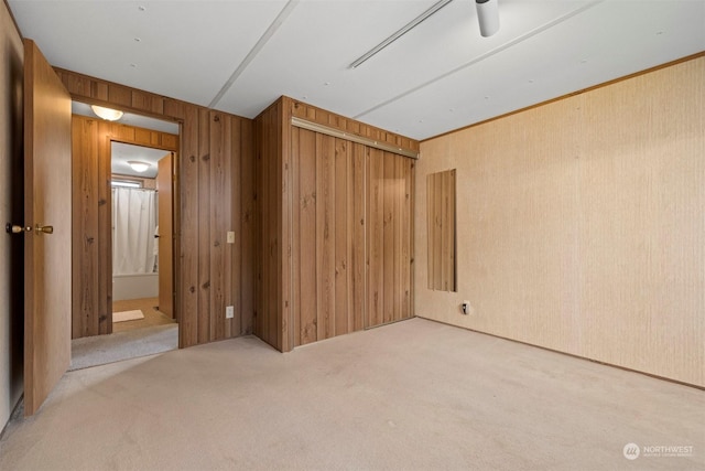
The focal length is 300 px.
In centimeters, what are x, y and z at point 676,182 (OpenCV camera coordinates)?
(247, -40, 231)

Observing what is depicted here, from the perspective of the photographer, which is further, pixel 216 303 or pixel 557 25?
pixel 216 303

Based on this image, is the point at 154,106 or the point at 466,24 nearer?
the point at 466,24

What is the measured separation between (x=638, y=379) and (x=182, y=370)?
359 cm

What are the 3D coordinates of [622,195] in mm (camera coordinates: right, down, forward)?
(2262, -332, 2539)

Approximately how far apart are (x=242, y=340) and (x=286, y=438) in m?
1.75

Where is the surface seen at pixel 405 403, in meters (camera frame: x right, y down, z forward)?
(0.35, 1.10, 1.99)

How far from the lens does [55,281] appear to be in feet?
6.90

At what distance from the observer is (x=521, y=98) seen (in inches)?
114

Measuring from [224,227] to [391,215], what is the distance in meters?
2.01

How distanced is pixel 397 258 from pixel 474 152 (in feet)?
5.20

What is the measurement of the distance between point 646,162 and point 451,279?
6.85 ft

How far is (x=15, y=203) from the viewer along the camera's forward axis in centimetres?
187

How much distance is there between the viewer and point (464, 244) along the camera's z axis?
3643 mm

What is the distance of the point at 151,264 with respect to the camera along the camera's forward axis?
5695 mm

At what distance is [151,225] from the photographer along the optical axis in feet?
19.3

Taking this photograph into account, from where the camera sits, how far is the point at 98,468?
4.62ft

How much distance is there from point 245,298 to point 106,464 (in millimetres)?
1977

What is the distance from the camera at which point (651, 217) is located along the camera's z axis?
241 centimetres

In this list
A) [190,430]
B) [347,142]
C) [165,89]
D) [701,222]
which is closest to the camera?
[190,430]

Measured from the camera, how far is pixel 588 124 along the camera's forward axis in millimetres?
2707

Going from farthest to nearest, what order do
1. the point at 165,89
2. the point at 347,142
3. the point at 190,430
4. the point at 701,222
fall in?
the point at 347,142
the point at 165,89
the point at 701,222
the point at 190,430

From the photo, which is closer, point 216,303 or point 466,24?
point 466,24
